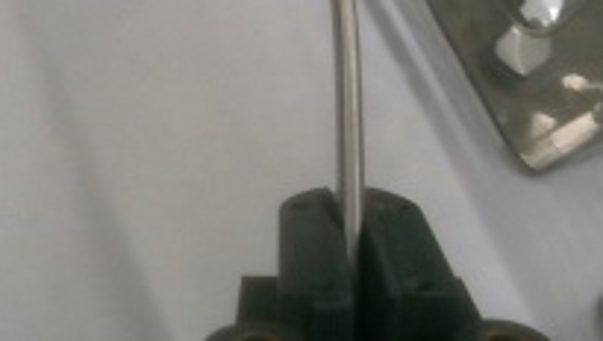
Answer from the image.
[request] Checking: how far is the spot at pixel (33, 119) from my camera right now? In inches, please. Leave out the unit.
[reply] 6.3
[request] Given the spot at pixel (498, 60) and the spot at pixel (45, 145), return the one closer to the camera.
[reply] spot at pixel (45, 145)
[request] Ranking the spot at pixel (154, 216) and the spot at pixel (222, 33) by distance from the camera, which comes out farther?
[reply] spot at pixel (222, 33)
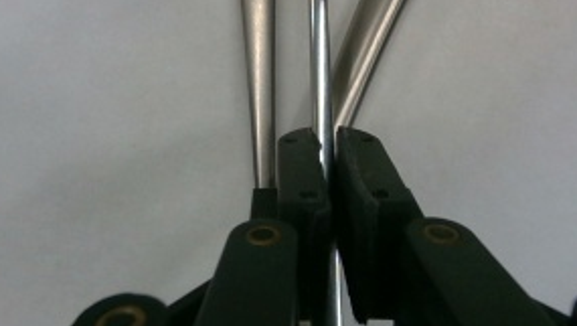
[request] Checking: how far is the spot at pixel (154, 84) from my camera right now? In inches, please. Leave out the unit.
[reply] 4.8
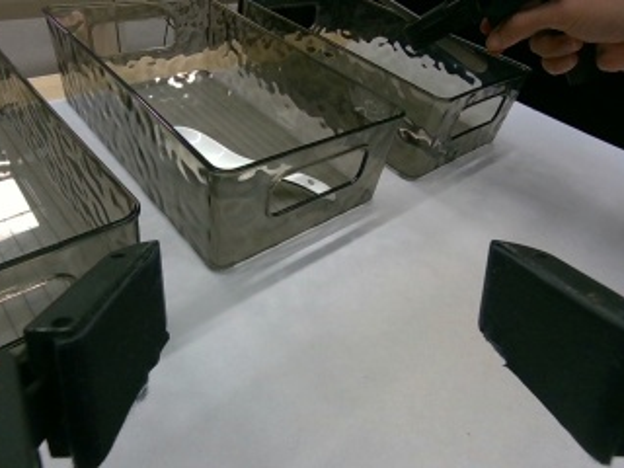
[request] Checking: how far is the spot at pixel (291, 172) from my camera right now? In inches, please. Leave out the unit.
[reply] 9.5
